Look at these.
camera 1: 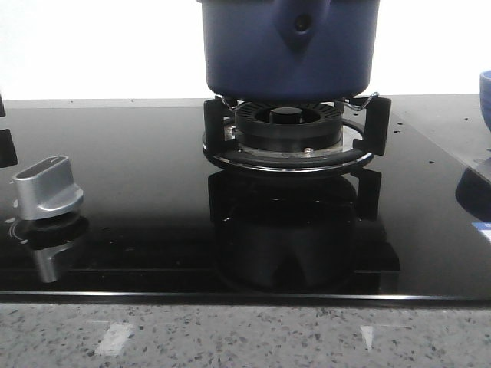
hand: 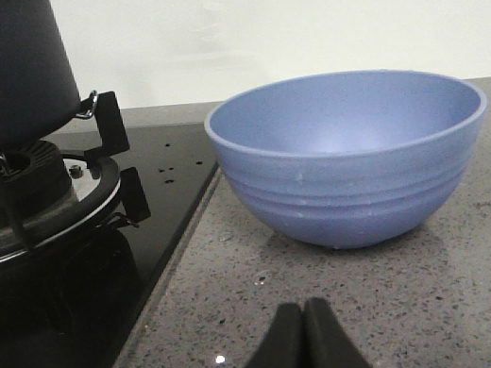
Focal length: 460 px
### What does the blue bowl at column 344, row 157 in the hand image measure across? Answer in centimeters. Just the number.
12.1

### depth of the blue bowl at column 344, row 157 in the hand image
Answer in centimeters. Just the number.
19.0

